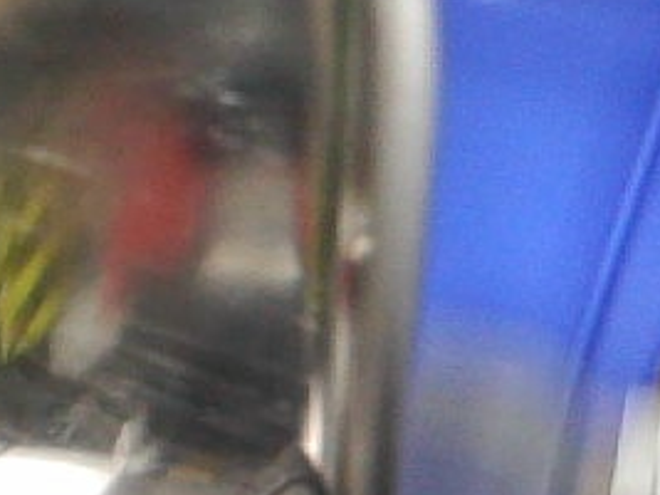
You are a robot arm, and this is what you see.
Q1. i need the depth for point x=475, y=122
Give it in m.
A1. 0.418 m.

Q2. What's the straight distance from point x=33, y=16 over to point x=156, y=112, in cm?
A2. 3.9 cm.

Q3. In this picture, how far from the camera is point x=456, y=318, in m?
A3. 0.478 m.

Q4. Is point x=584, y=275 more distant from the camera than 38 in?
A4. No.

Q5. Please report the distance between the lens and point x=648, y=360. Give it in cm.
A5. 46.0 cm.

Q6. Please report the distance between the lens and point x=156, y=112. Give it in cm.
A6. 32.3 cm.

